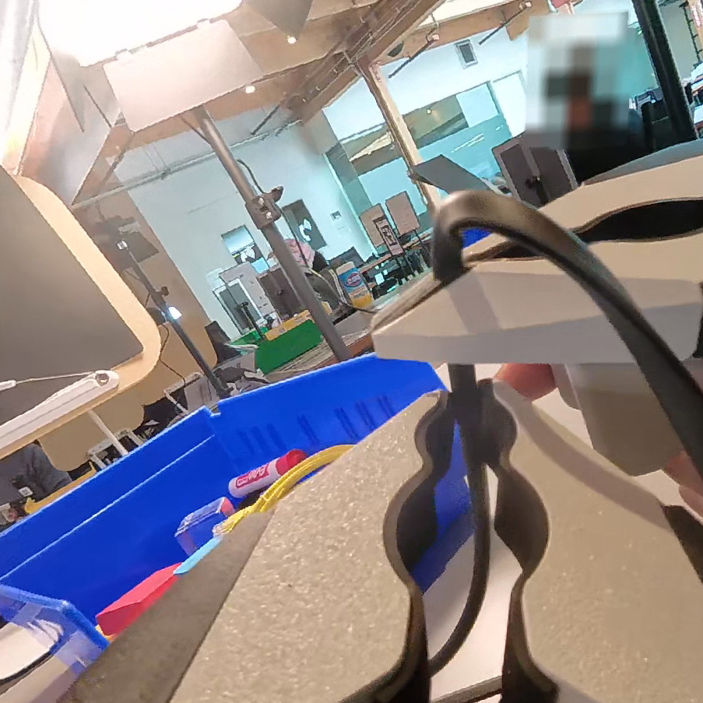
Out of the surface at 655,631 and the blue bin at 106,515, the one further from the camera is the blue bin at 106,515.
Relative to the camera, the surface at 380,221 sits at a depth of 507.7 cm.
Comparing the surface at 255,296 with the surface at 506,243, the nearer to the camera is the surface at 506,243.
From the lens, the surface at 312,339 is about 259.9 cm away.
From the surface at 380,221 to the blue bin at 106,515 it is 472.0 cm.
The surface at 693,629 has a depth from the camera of 6.4 cm.
